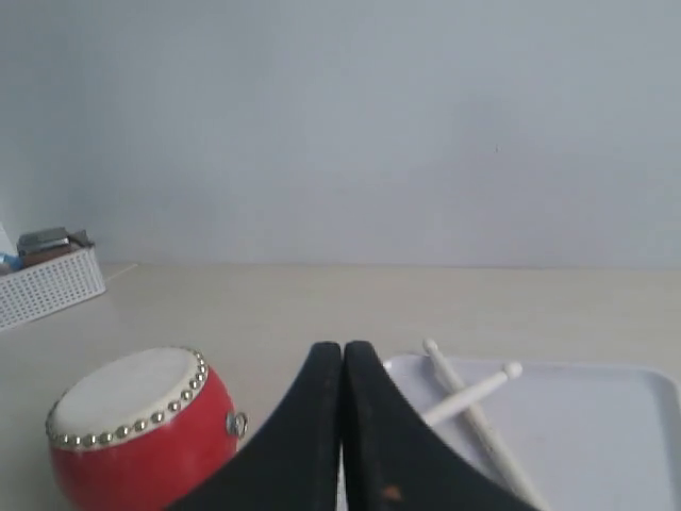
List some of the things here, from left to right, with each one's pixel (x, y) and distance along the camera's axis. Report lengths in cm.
- white plastic basket: [43, 290]; 91.5 cm
- red drum: [140, 431]; 36.7 cm
- white drumstick: [455, 404]; 43.2 cm
- white drumstick: [517, 480]; 36.1 cm
- gray tray: [588, 438]; 39.6 cm

